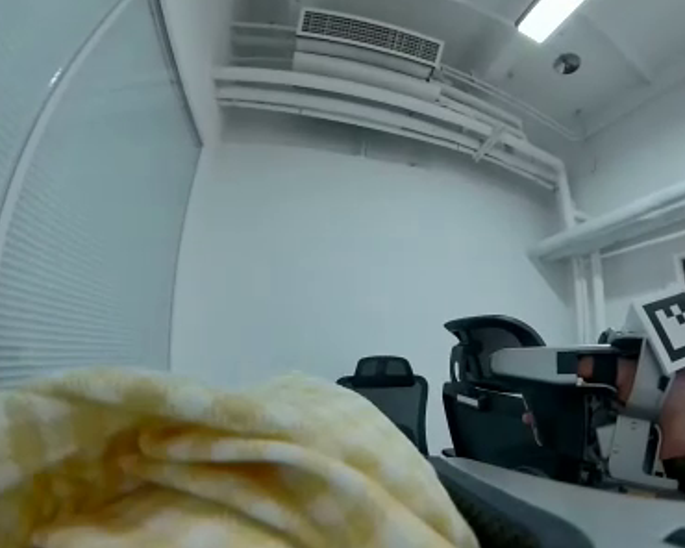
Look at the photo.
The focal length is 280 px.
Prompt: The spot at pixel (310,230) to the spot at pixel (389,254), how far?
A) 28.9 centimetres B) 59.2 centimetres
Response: B) 59.2 centimetres

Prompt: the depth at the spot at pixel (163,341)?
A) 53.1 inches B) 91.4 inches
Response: A) 53.1 inches

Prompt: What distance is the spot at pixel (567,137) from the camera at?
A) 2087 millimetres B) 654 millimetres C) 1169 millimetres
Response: A) 2087 millimetres

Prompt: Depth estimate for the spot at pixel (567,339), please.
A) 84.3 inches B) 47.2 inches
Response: A) 84.3 inches

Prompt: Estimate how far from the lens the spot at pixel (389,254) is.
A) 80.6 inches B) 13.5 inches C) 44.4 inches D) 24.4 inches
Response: A) 80.6 inches

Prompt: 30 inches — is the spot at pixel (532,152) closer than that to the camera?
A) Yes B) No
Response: B) No

